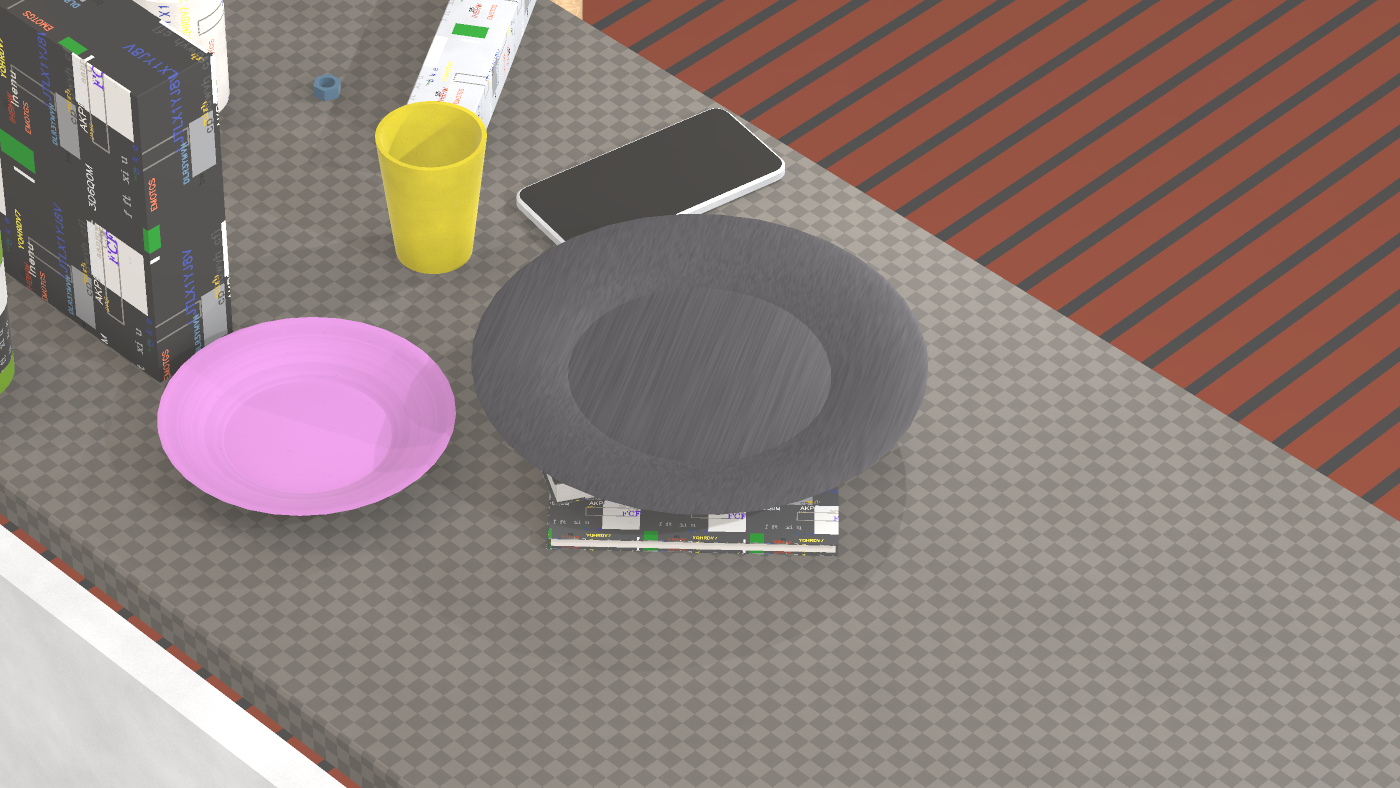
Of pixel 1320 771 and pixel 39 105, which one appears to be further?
pixel 39 105

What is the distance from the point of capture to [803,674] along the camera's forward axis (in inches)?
103.88

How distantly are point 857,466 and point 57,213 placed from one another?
1.651 feet

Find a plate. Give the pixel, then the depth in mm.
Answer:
[699, 364], 2788 mm

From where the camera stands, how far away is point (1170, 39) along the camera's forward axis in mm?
4165

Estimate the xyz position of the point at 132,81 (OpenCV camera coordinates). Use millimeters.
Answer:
(-322, -177, 2680)

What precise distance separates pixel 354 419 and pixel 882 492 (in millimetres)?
315

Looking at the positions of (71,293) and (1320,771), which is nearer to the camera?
(1320,771)

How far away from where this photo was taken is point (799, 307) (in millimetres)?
2825

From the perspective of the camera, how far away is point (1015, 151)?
4043 millimetres

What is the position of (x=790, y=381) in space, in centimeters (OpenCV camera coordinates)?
(5.3, -0.7, 277.8)

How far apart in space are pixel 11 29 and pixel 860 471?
21.81 inches

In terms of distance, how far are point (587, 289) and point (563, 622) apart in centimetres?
25.1

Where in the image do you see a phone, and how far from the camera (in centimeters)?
[654, 177], 295.3 centimeters

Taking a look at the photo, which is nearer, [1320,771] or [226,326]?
[1320,771]

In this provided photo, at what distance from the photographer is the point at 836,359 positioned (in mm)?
2791

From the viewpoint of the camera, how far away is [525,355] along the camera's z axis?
278.1 cm

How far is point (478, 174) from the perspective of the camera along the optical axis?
2.855 meters

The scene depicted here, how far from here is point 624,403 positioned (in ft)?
9.058
